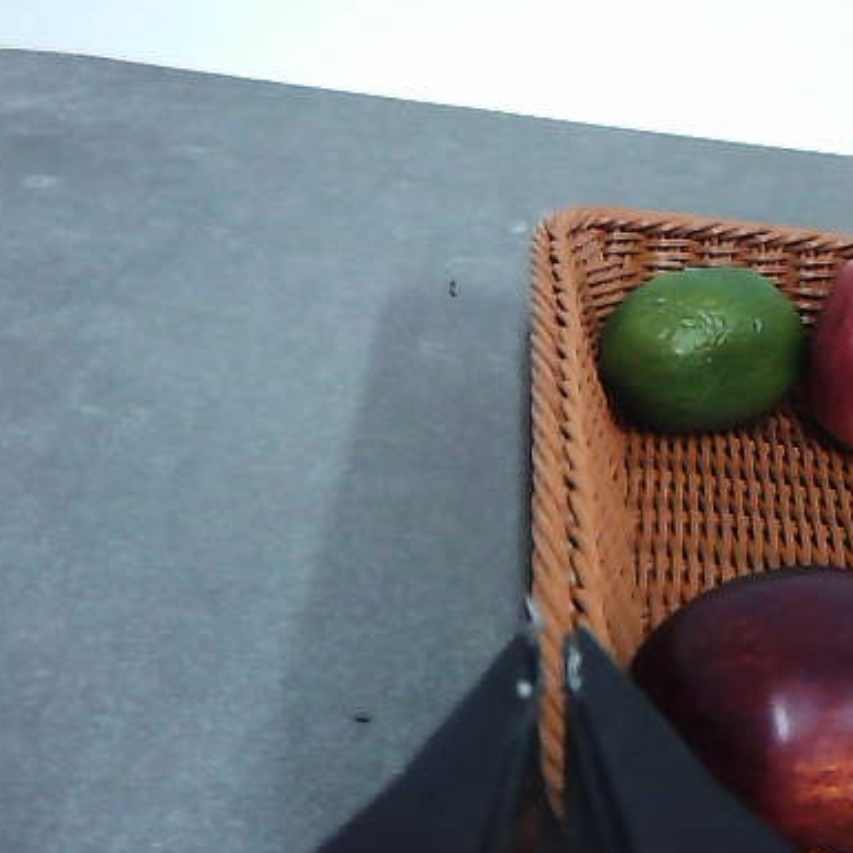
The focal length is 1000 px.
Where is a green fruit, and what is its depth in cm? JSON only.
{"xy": [703, 344], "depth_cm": 33.4}
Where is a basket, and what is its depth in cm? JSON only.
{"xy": [650, 519], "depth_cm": 32.0}
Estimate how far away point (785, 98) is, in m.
0.705
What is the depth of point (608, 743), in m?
0.096
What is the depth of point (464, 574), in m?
0.305
